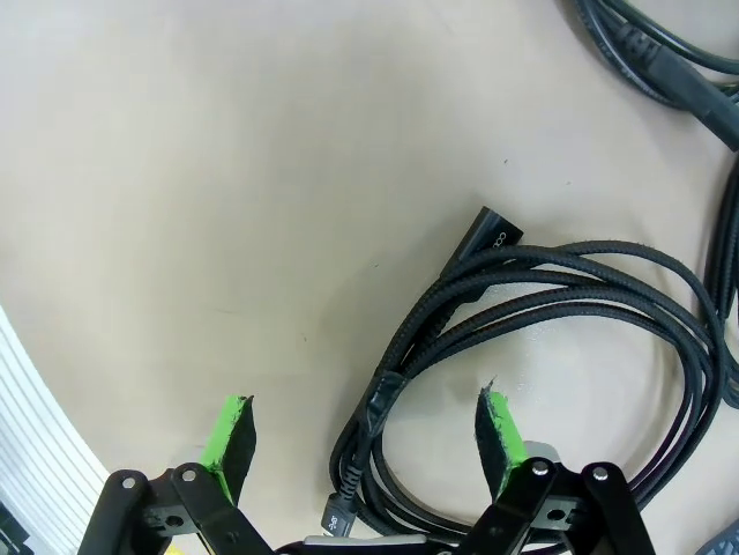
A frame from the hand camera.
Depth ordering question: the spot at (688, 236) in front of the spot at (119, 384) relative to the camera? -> Yes.
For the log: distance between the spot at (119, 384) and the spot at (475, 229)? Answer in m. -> 0.175 m.
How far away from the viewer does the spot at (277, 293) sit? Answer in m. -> 0.157 m.
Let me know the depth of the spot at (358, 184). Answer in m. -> 0.145 m.
